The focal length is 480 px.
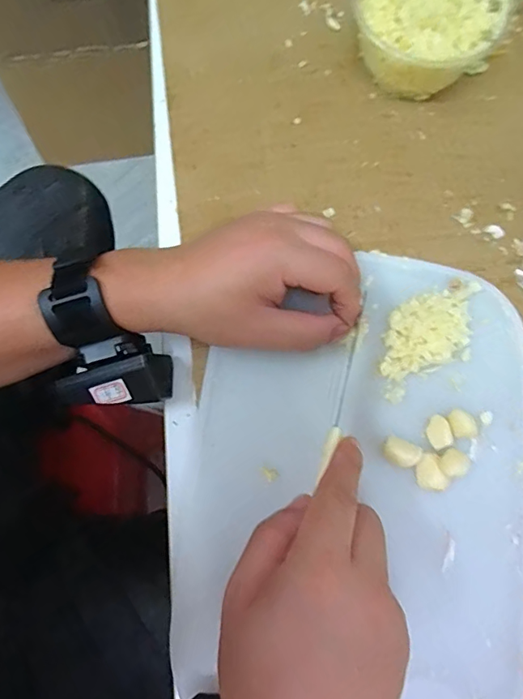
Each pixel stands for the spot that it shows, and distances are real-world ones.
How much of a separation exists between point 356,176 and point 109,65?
838 millimetres

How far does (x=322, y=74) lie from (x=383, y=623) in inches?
14.80

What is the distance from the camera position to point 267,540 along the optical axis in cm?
23.2

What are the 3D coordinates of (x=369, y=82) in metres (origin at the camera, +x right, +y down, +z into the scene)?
(0.084, -0.207, 0.383)

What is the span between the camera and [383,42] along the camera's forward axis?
34.2 cm

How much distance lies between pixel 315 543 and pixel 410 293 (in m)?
0.191

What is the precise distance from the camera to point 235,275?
0.276m

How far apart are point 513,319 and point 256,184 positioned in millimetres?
206

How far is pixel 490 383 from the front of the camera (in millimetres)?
316

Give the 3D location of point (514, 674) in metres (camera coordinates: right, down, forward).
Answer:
(0.144, 0.185, 0.269)

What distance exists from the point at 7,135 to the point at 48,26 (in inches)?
15.68

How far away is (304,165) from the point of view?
1.198 ft

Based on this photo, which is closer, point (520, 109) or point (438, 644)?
point (438, 644)

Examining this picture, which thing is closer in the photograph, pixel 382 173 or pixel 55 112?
pixel 382 173

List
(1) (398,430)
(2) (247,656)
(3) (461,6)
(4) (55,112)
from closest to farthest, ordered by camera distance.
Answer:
(2) (247,656)
(1) (398,430)
(3) (461,6)
(4) (55,112)

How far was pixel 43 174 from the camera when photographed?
50.7 centimetres

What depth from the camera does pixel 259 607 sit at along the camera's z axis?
0.687 ft

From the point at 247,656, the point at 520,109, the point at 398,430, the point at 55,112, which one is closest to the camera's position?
the point at 247,656

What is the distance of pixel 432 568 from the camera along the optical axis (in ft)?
0.934

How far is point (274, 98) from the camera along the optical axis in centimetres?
37.7

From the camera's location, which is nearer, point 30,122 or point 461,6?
point 461,6

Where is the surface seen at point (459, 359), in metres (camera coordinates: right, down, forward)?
(0.131, 0.007, 0.318)

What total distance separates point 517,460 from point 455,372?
6.6 centimetres
